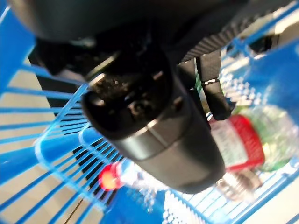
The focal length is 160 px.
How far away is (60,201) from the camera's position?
0.55 meters
